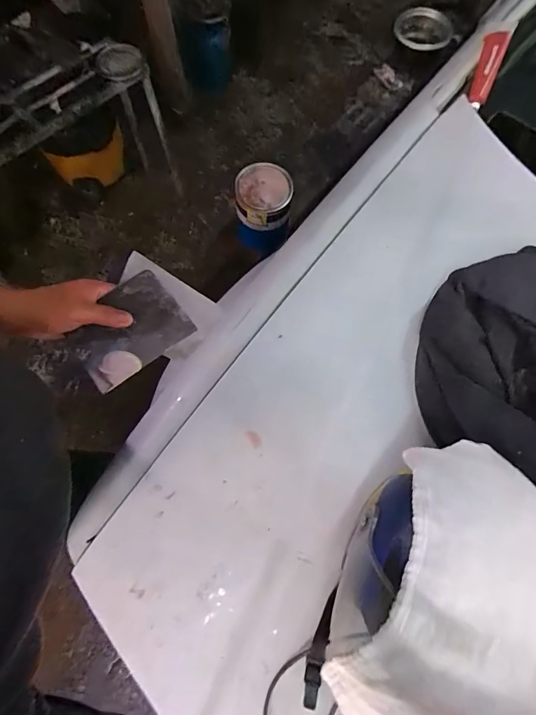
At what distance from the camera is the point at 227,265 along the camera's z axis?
2.004 meters

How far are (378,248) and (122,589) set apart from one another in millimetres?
772

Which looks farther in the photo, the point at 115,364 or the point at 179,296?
the point at 179,296

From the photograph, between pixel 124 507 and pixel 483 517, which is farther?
pixel 124 507

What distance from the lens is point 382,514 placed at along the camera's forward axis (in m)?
0.476

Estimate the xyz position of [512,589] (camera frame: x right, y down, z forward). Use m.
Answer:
(0.240, 0.227, 0.379)

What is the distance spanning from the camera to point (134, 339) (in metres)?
0.483

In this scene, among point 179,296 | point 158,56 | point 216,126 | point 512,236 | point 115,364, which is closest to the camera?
point 115,364

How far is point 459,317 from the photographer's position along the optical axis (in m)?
0.650

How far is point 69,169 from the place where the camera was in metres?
1.715

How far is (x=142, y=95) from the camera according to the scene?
1.611 m

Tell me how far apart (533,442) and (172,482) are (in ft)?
1.897

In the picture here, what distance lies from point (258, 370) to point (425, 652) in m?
0.474

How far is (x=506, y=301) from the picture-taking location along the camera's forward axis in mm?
638

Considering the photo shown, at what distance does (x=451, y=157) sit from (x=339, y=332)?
459 millimetres

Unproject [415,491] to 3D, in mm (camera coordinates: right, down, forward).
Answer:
(171, 155, 448)

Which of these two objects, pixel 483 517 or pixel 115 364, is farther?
pixel 115 364

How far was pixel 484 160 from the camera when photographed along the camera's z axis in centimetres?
79.3

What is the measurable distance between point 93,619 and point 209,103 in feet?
7.367

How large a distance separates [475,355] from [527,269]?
0.179 meters

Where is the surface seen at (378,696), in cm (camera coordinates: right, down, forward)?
(11.2, 34.4, 39.1)

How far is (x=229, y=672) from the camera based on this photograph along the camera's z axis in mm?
591

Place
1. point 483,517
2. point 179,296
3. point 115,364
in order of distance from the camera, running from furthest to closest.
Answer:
point 179,296 → point 115,364 → point 483,517
